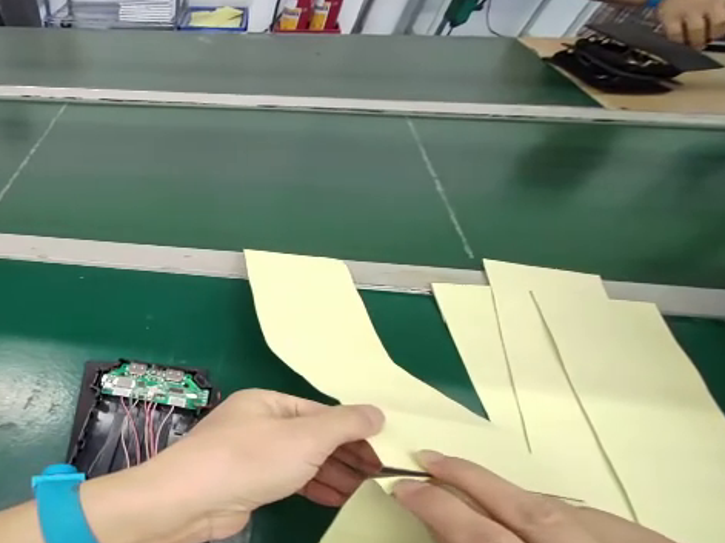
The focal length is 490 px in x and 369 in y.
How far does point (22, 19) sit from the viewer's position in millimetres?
1554

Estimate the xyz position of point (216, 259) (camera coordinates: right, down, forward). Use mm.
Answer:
(-130, -16, 472)

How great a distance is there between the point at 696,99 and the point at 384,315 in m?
0.91

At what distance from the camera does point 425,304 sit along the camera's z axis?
52.2cm

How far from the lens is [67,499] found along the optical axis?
16.8 cm

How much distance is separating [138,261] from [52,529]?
0.33 meters

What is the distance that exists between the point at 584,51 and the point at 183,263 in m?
0.99

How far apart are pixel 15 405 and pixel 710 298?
0.63 metres

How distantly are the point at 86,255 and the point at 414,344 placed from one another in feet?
1.02

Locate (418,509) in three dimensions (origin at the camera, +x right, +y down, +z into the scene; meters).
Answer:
(0.019, 0.122, 0.219)

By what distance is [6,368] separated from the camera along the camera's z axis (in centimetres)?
31.7

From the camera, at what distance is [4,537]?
0.15 meters

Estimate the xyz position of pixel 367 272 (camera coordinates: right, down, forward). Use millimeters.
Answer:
(3, 2, 527)

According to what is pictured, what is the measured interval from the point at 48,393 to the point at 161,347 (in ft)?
0.34

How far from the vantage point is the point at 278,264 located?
475 mm

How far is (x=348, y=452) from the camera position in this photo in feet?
0.85

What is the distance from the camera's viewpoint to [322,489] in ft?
0.86

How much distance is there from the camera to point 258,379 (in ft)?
1.26
